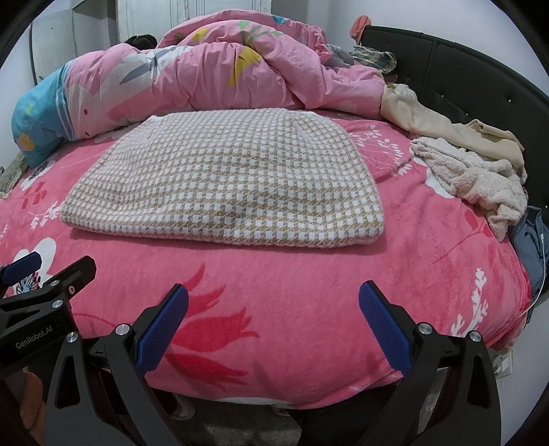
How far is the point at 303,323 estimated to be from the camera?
0.599ft

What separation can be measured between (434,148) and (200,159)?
462 mm

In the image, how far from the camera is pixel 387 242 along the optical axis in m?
0.234

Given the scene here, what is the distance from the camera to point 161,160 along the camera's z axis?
0.854ft

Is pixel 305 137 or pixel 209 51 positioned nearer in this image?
pixel 305 137

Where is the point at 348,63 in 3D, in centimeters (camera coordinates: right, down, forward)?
(30.5, -64.5, 61.2)

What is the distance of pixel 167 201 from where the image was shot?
23.3 cm

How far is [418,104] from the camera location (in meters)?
0.462

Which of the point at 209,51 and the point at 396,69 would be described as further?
the point at 396,69

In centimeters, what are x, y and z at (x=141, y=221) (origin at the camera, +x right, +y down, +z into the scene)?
(-15.8, -0.6, 22.2)

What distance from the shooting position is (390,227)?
24.9 cm

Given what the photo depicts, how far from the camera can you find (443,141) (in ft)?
1.113

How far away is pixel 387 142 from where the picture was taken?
410 millimetres

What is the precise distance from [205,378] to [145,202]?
0.220 meters

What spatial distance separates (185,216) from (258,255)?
0.092m

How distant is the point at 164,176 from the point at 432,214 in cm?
40.7
